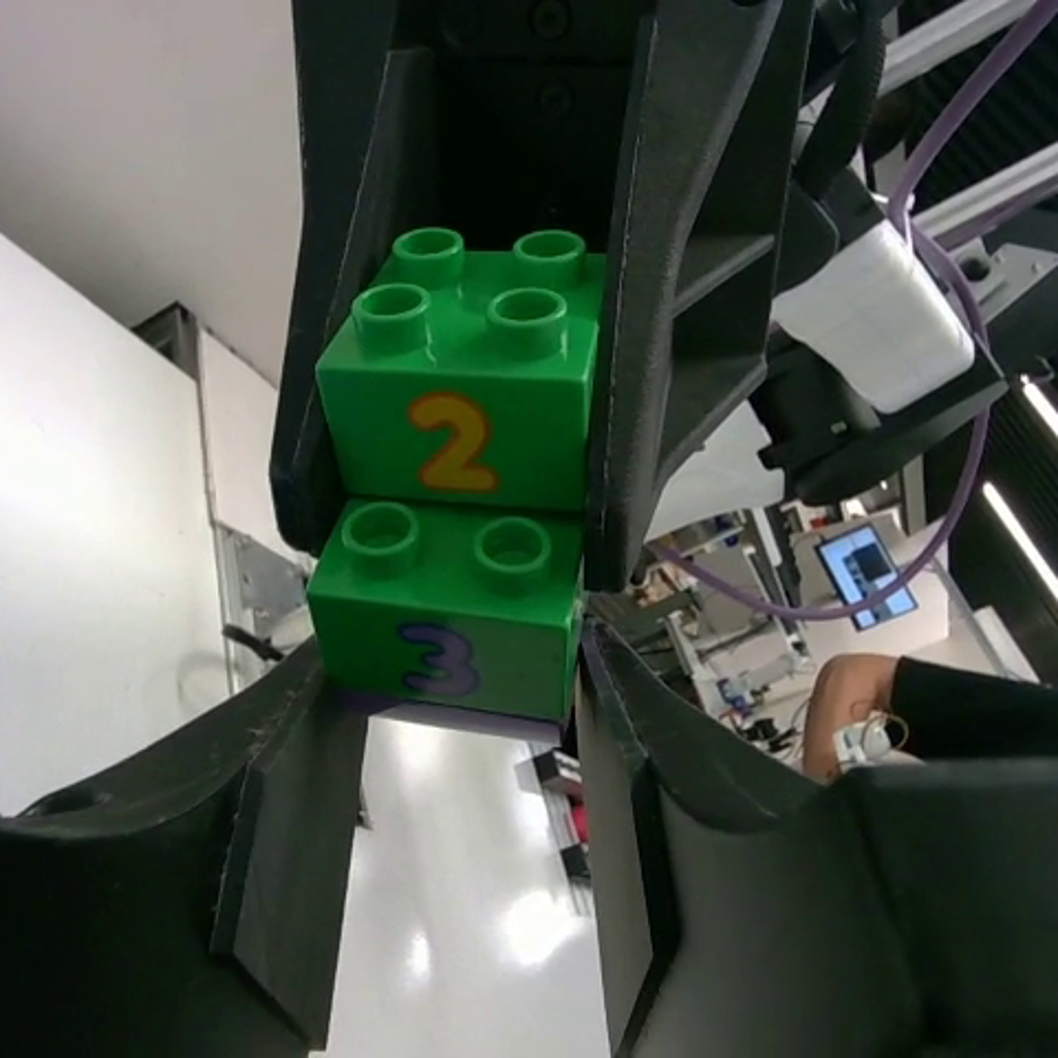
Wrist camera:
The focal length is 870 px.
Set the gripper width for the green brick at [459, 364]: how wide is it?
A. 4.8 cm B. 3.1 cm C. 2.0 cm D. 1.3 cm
B. 3.1 cm
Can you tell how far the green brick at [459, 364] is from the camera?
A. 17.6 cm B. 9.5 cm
B. 9.5 cm
